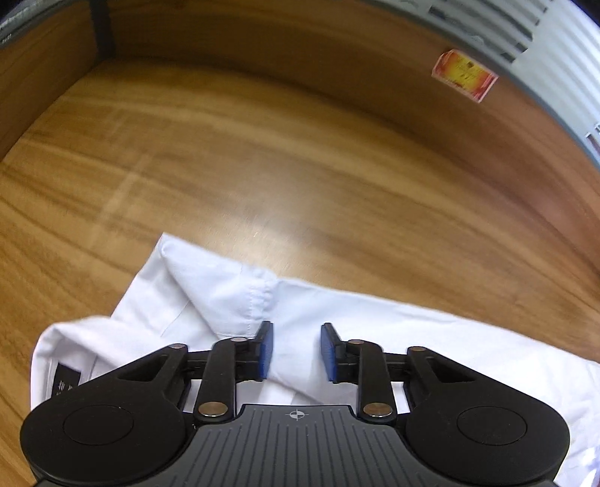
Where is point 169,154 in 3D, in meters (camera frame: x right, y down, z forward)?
(-0.114, -0.089, 0.217)

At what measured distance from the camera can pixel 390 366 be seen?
3.38 inches

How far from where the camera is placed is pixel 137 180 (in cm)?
20.2

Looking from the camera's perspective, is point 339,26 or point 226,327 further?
point 339,26

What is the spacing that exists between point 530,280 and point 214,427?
342mm

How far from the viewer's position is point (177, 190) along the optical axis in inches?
8.03

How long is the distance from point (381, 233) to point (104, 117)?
307 millimetres

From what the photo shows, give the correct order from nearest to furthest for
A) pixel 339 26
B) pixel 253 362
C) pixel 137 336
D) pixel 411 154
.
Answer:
pixel 253 362 → pixel 137 336 → pixel 339 26 → pixel 411 154

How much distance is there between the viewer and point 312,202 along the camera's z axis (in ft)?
0.726

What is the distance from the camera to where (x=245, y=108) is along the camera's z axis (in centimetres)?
25.4

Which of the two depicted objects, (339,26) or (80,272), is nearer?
(80,272)

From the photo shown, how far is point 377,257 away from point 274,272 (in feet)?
0.267

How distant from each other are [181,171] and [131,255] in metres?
0.081

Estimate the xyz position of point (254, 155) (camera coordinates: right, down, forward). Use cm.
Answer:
(-3.8, -8.6, 23.0)

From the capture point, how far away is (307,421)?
2.22 inches

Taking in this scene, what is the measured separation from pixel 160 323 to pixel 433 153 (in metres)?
0.315

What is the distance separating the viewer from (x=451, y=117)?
0.250 metres

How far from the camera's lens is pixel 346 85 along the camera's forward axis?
0.268 m

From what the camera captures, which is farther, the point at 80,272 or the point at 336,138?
the point at 336,138

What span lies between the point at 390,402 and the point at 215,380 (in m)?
0.047

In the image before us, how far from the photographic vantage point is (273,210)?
0.212 meters

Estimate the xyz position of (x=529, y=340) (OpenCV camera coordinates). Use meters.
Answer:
(0.219, 0.081, 0.191)

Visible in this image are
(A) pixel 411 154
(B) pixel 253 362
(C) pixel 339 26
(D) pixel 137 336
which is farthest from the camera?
(A) pixel 411 154
